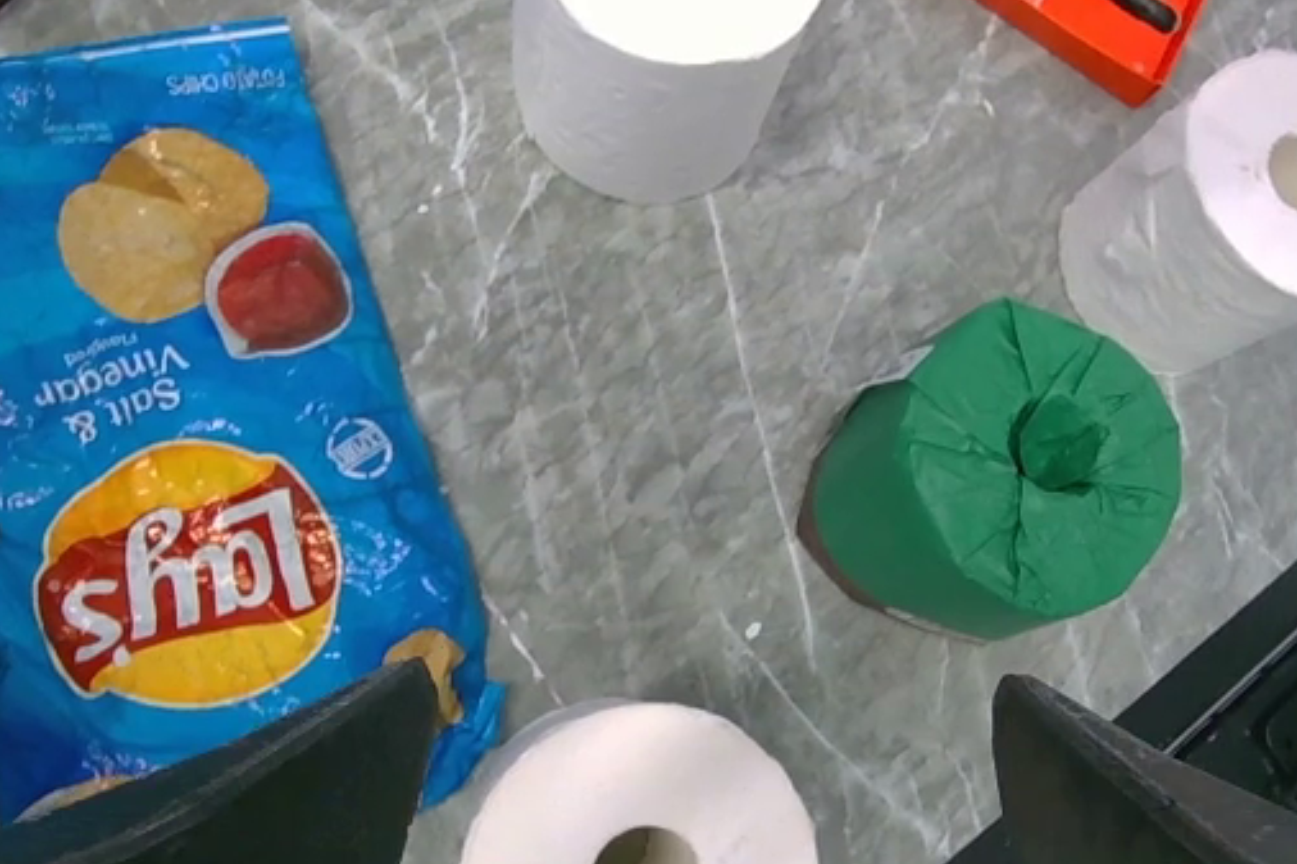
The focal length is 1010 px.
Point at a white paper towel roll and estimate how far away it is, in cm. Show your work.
Position in the image: (1254, 211)
Endpoints: (1179, 109), (1282, 327)
Size in the image = √((1282 - 1179)² + (327 - 109)²) = 241 px
True size ≈ 10.2 cm
Depth = focal length · true size / size in the image = 1010 · 10.2 / 241 = 42.7 cm
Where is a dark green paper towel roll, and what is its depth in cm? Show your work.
Position in the image: (993, 493)
Endpoints: (846, 414), (1162, 540)
Size in the image = √((1162 - 846)² + (540 - 414)²) = 340 px
True size ≈ 12.6 cm
Depth = focal length · true size / size in the image = 1010 · 12.6 / 340 = 37.4 cm
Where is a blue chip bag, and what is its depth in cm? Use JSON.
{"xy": [196, 526], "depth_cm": 36.3}
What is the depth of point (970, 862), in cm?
45.0
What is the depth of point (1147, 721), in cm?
48.3
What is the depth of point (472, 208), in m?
0.427
